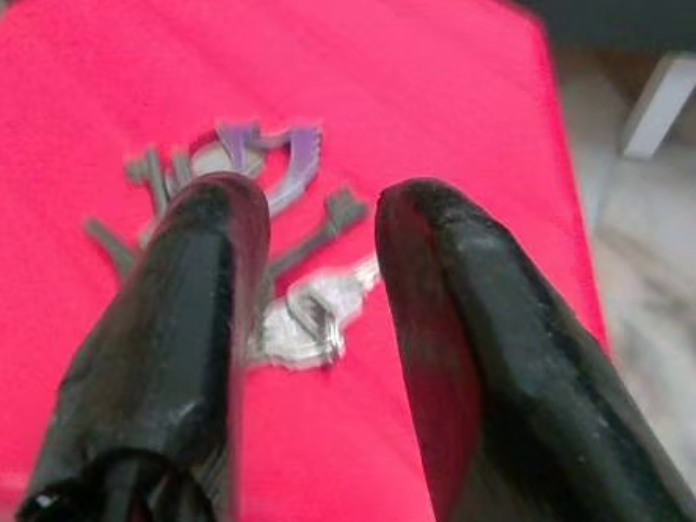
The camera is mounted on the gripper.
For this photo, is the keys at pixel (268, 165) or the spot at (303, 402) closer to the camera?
spot at (303, 402)
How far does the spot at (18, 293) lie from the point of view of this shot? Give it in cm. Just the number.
20.7
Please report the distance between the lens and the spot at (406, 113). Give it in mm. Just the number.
276
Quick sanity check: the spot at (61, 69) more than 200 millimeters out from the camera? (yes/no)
yes
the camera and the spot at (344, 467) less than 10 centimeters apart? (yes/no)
no
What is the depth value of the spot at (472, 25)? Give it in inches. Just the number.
12.4
